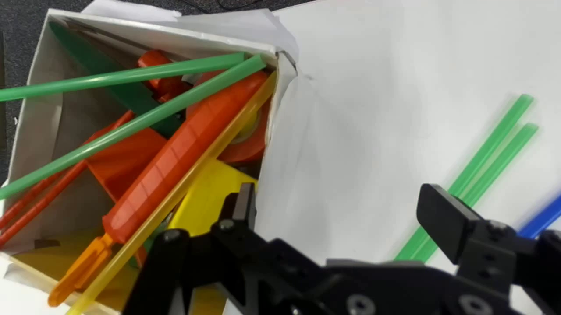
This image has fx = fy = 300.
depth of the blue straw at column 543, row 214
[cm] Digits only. 19.8
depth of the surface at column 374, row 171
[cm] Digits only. 23.2
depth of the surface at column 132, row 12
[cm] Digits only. 19.4
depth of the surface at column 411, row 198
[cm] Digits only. 22.4
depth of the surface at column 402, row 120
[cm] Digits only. 22.7
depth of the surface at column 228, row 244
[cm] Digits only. 10.2
